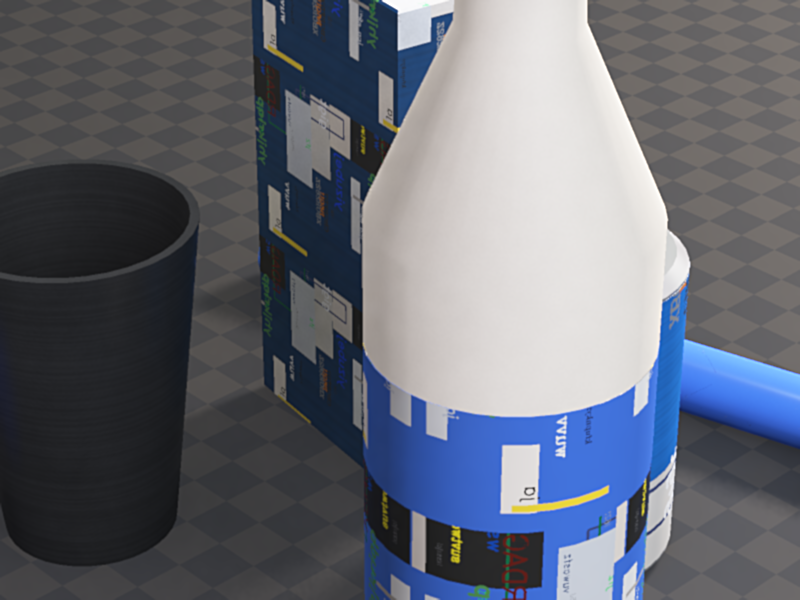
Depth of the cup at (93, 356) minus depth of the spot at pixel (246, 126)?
-13.2 inches
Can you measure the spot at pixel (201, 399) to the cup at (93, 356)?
5.5 inches
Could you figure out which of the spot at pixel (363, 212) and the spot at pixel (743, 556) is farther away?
The spot at pixel (743, 556)
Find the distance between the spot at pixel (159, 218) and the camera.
29.9 inches
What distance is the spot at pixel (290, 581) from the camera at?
29.7 inches
